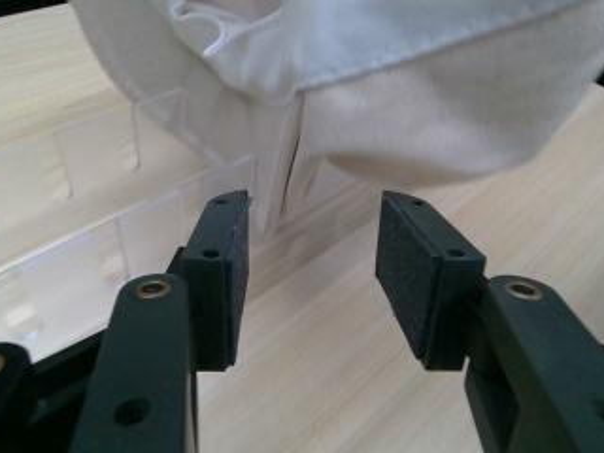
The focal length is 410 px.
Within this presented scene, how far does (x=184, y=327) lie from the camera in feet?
0.212

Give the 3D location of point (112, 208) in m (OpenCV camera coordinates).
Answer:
(-0.110, -0.010, 0.234)

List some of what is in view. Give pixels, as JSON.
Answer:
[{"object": "clear plastic rack", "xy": [29, 234]}]

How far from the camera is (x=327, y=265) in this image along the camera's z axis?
0.237m

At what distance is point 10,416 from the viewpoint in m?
0.052

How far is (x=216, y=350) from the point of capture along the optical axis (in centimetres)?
8.3

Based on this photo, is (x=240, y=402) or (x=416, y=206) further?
(x=240, y=402)

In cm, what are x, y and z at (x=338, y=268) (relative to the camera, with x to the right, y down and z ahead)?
(2.1, 2.4, 23.6)

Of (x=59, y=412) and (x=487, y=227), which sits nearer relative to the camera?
(x=59, y=412)

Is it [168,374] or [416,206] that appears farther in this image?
[416,206]

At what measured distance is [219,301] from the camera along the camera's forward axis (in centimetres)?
8.1

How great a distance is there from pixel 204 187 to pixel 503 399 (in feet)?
0.460

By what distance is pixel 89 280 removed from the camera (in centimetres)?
16.7

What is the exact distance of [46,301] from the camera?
0.158m

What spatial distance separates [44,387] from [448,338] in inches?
2.95

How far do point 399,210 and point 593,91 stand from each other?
1.336ft

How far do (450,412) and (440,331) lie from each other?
0.131 metres

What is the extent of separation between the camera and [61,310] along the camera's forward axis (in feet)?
0.551
